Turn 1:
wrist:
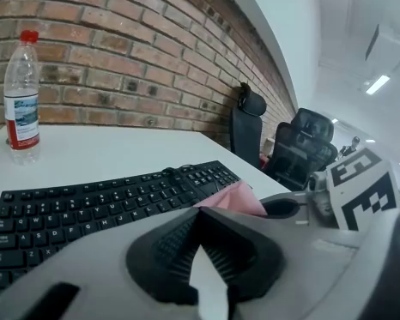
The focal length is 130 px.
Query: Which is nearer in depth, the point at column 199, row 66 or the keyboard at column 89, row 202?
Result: The keyboard at column 89, row 202
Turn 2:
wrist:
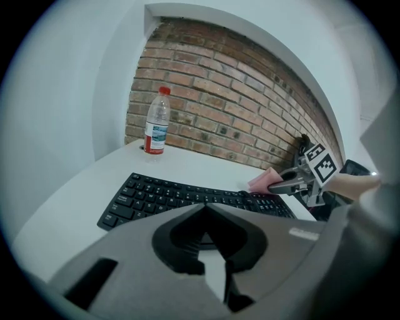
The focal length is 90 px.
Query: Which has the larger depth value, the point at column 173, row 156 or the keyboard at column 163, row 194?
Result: The point at column 173, row 156
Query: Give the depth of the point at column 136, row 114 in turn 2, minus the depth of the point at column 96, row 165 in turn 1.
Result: 0.168 meters
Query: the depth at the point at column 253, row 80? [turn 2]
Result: Approx. 0.374 meters
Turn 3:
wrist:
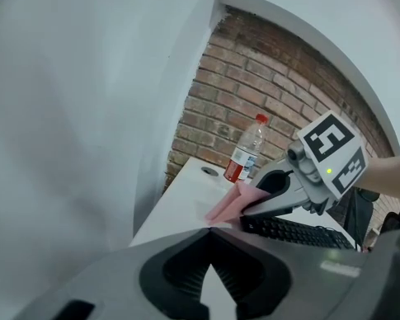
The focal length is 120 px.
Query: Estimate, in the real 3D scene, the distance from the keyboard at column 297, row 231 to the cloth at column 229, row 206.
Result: Approx. 0.191 meters
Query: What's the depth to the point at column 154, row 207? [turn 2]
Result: Approx. 0.131 meters
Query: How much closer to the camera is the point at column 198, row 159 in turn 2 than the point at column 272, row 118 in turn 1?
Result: 1.085 meters
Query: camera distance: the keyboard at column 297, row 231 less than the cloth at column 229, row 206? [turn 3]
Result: Nope
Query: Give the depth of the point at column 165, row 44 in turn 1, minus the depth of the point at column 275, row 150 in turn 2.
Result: -0.200 meters
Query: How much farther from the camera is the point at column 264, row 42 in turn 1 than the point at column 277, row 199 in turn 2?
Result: 0.348 meters
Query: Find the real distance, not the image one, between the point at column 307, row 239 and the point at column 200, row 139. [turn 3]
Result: Approx. 0.479 meters
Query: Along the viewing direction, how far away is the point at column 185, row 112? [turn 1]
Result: Approx. 0.574 meters
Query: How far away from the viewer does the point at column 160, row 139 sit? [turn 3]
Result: Approx. 0.442 meters
